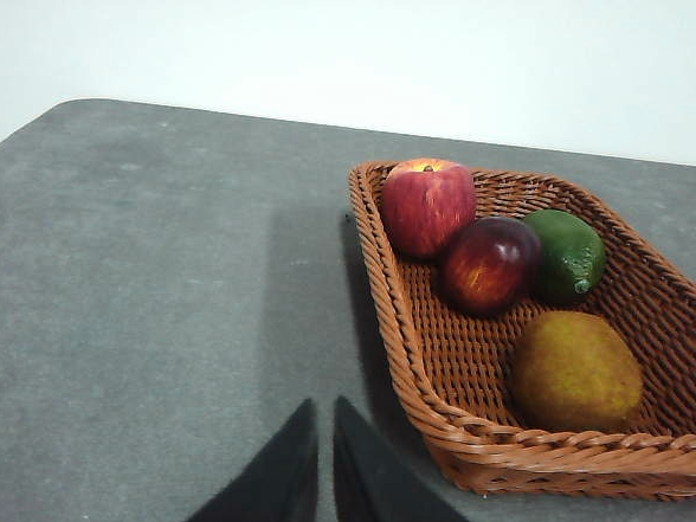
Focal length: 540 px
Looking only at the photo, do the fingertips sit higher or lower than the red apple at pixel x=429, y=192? lower
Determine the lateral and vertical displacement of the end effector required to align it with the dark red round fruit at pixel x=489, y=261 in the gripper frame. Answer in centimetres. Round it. 10 centimetres to the right, 3 centimetres down
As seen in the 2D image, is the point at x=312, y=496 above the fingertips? no
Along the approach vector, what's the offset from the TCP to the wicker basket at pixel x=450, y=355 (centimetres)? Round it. 18 centimetres
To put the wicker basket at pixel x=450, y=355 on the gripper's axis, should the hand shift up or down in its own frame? down
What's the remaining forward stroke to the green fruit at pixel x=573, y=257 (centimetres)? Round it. 23 centimetres
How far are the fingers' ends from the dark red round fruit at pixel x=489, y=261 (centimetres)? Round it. 23 centimetres
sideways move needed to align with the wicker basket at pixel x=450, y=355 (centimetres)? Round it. 7 centimetres to the right
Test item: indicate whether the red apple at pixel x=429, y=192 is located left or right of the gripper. right
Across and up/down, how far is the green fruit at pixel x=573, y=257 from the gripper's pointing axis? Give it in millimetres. 160 millimetres to the right, 36 millimetres down
